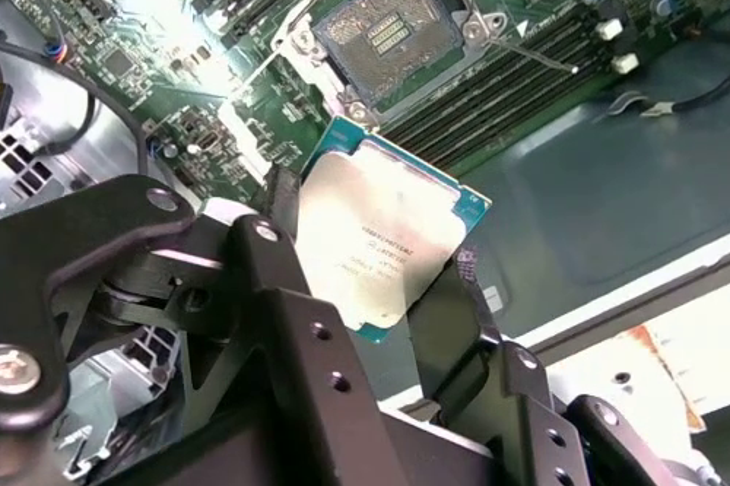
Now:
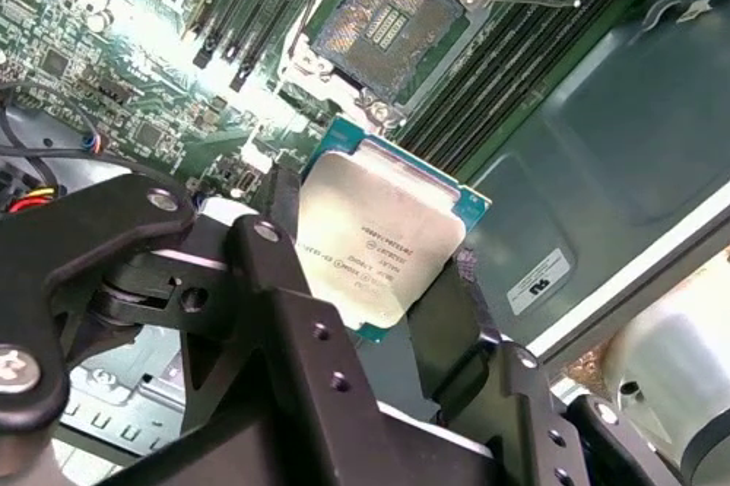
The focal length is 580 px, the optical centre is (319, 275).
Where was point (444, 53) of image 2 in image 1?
[433, 76]
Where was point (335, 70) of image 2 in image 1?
[327, 59]
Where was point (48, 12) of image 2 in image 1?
out of view
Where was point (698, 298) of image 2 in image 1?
[580, 363]
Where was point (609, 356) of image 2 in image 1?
hidden
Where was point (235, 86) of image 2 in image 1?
[226, 42]
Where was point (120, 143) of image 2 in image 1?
[84, 61]
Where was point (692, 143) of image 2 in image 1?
[635, 224]
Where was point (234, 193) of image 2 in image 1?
[191, 149]
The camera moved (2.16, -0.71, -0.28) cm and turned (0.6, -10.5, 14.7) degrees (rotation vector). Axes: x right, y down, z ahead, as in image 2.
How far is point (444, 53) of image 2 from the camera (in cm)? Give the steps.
Same point in image 1: (433, 76)
Lens distortion: small
Without the rotation = (433, 76) rotated by (-0.6, 10.5, -14.7) degrees = (490, 36)
Shift in x = 490 - 444 = 46 px
Pixels from centre = 490 - 319 = 171 px
Depth = (focal length · move right - pixels from centre · move ahead) / shift = (580 · 2.16 - 171 · (-0.28)) / 46 = (1252.8 - (-47.88)) / 46 = 1300.68 / 46 = 28.3 cm
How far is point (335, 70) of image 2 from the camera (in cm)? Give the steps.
Same point in image 1: (327, 59)
Lens distortion: small
Without the rotation = (327, 59) rotated by (-0.6, 10.5, -14.7) degrees = (378, 55)
Shift in x = 378 - 335 = 43 px
Pixels from centre = 378 - 319 = 59 px
Depth = (focal length · move right - pixels from centre · move ahead) / shift = (580 · 2.16 - 59 · (-0.28)) / 43 = (1252.8 - (-16.52)) / 43 = 1269.32 / 43 = 29.5 cm
